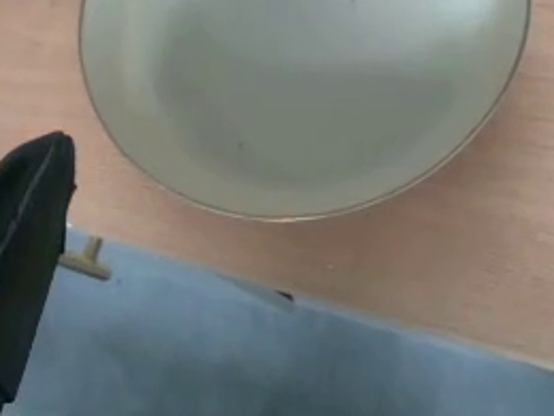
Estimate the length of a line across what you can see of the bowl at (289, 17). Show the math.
Actual span ≈ 14.7 cm
Endpoints: (82, 17), (527, 17)
Span in the image = 527 − 82 = 445 px
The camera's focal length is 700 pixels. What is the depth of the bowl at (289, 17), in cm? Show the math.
Distance = focal length × actual span ÷ span in the image = 700 × 14.7 ÷ 445 = 23.1 cm
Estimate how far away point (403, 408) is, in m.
0.922
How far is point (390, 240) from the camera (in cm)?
21.7
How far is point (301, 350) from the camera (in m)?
0.972
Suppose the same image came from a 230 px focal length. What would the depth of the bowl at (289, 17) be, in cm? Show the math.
Distance = focal length × actual span ÷ span in the image = 230 × 14.7 ÷ 445 = 7.6 cm
